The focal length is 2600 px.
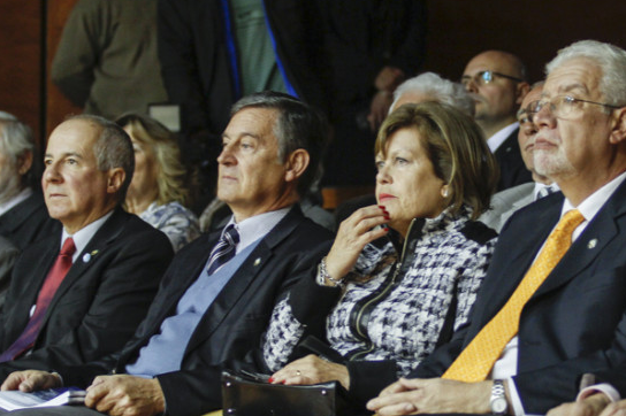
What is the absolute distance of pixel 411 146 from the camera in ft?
20.2

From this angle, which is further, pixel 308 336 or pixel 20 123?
pixel 20 123

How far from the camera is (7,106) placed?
36.7ft

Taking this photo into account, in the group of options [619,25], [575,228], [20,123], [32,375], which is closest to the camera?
[575,228]

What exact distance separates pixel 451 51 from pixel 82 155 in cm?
535

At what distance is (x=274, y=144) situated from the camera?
22.2ft

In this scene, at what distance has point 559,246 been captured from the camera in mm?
5307

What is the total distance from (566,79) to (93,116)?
226 centimetres

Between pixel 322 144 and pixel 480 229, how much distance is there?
1.19 m

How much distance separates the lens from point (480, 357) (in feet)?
17.2

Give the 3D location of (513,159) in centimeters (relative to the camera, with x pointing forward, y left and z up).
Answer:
(889, -69, 17)

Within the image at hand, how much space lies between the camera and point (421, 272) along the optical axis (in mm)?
5798

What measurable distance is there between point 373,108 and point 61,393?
4.45 meters

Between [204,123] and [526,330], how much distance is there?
17.9 ft

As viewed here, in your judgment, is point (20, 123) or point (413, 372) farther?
point (20, 123)

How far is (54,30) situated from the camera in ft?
37.0

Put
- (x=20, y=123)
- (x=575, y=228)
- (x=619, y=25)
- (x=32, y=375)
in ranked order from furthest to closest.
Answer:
1. (x=619, y=25)
2. (x=20, y=123)
3. (x=32, y=375)
4. (x=575, y=228)

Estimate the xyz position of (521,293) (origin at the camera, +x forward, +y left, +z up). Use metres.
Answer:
(5.30, -0.43, -0.17)

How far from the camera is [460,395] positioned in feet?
16.5

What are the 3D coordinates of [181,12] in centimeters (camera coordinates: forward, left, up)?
(1061, 54, 80)

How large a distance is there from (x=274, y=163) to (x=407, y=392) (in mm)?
1720

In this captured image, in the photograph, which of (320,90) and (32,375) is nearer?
(32,375)

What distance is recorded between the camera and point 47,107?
11259 mm
